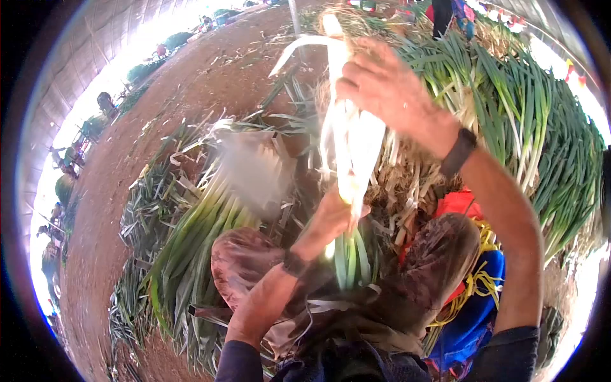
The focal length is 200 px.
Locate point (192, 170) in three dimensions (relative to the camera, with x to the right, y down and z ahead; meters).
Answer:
(-0.934, -0.178, 1.221)

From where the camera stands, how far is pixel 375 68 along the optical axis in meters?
0.19

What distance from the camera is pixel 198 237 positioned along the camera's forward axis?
21.37 inches

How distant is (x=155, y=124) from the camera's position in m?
1.80

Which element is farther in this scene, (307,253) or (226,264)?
(226,264)

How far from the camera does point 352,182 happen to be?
1.024 ft

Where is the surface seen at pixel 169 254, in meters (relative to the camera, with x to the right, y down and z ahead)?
(-0.485, 0.195, 0.472)

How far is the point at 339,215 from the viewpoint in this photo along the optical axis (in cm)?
32.7

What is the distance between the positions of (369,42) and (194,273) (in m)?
0.65

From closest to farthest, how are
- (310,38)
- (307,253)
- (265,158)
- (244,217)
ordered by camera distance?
(310,38) → (307,253) → (244,217) → (265,158)

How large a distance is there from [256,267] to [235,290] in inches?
3.48

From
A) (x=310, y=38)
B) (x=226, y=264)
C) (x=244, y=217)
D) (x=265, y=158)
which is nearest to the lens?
(x=310, y=38)

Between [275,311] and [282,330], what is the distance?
15.8 cm

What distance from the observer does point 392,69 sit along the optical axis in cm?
17.9

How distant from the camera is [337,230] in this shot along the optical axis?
0.32m

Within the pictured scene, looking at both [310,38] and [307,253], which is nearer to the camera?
[310,38]

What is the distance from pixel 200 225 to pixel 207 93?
6.273ft

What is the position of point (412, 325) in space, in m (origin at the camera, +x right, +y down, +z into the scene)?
(0.234, 0.329, 0.368)

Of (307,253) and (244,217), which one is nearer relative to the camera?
(307,253)

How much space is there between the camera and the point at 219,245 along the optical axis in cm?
39.2

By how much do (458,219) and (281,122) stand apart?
3.811 feet

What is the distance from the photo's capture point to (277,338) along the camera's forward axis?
1.269ft

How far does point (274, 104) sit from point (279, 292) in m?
1.36
